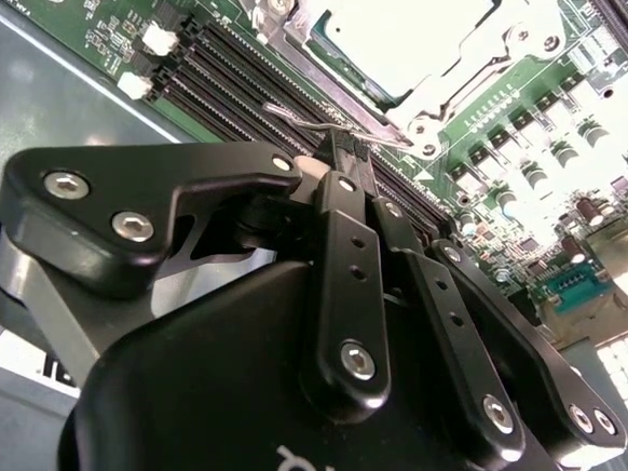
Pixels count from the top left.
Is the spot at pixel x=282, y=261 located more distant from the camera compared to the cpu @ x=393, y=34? No.
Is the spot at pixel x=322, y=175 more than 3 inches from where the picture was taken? Yes.
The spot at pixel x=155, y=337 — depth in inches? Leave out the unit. 2.5
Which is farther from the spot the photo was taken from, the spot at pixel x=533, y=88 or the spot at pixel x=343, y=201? spot at pixel x=533, y=88
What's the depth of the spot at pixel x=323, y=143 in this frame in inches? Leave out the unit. 6.3
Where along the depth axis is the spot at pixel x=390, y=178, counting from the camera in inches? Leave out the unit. 7.5
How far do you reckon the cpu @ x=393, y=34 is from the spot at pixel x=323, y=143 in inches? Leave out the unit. 1.8
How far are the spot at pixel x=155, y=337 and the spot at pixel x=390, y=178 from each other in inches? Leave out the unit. 5.7
